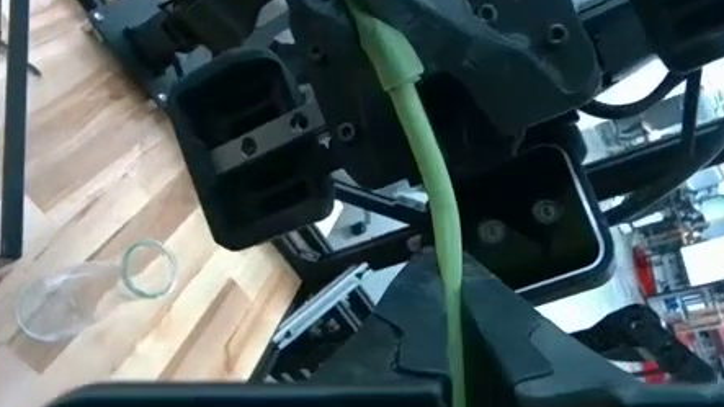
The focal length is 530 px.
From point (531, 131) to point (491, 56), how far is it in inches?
2.18

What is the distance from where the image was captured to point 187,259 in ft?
2.05

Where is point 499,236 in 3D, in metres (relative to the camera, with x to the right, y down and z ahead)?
(0.046, 0.011, 0.174)

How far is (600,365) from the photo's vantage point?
0.06m

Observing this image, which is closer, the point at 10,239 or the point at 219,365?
the point at 10,239

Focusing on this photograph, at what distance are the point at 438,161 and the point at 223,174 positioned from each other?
0.359ft

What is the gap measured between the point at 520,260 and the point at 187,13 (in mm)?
515

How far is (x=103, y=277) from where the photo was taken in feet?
1.74

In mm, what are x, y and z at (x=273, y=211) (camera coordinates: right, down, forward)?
(-30, 3, 188)

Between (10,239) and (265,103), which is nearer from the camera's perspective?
(265,103)

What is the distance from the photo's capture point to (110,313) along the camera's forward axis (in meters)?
0.53

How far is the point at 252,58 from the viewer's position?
0.18m

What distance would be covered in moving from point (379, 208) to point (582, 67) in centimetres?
52.6

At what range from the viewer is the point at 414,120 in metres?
0.10

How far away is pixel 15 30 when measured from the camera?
13.71 inches

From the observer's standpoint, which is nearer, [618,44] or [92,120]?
[618,44]

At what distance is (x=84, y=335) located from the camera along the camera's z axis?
0.51 m
